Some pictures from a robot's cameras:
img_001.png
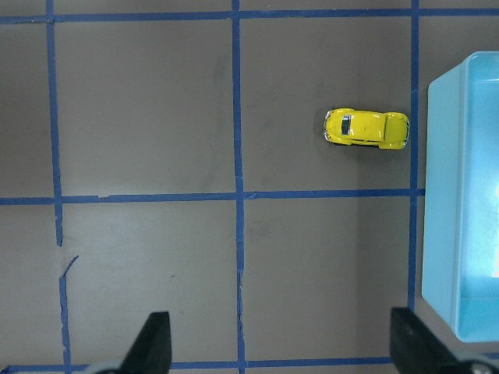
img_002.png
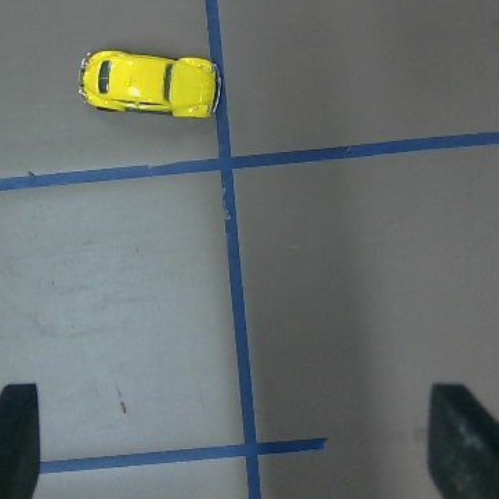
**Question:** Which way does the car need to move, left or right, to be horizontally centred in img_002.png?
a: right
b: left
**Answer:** a

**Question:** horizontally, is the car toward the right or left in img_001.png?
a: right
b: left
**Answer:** a

